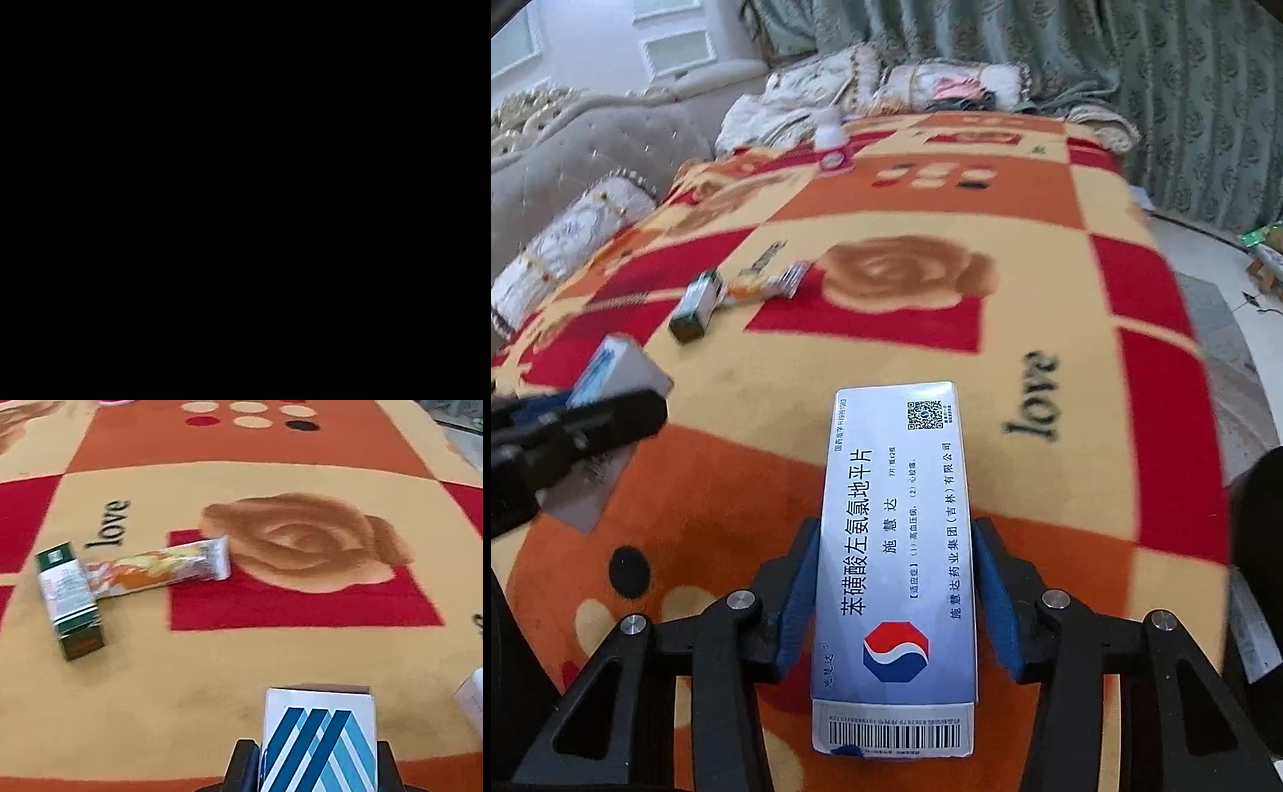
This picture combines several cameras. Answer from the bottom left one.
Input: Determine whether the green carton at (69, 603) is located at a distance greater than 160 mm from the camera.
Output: Yes.
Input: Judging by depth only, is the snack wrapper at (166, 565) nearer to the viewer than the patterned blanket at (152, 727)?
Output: No.
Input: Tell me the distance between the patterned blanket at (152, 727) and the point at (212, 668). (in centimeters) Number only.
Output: 4.2
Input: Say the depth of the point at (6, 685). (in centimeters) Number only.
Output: 19.2
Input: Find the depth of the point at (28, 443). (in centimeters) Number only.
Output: 37.8
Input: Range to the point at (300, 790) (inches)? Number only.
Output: 3.5
